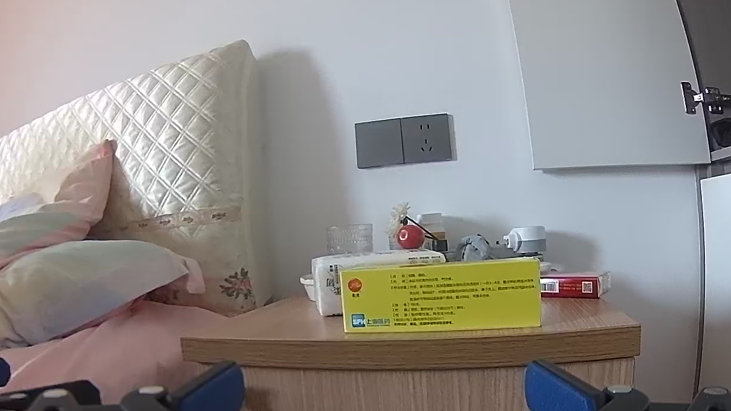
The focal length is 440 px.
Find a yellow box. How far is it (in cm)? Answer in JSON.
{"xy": [440, 295], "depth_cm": 34.9}
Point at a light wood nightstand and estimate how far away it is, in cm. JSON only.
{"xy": [437, 348], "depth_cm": 33.3}
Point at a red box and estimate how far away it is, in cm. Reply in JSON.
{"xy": [577, 284], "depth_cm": 43.2}
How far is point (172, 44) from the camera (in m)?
0.874
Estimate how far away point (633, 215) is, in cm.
71.3
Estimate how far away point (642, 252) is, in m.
0.714
